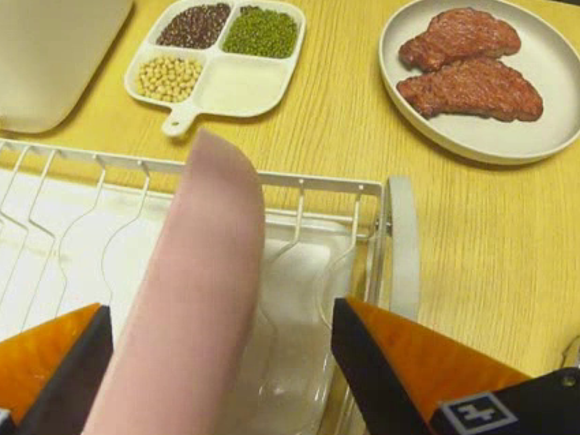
distance from camera to the surface at 461,190 (mm) = 315
more distant: the surface at 350,308 or the surface at 410,152 = surface at 410,152
d(the surface at 171,71, the surface at 345,280) (mm) = 257
the surface at 345,280 depth value (mm) = 284
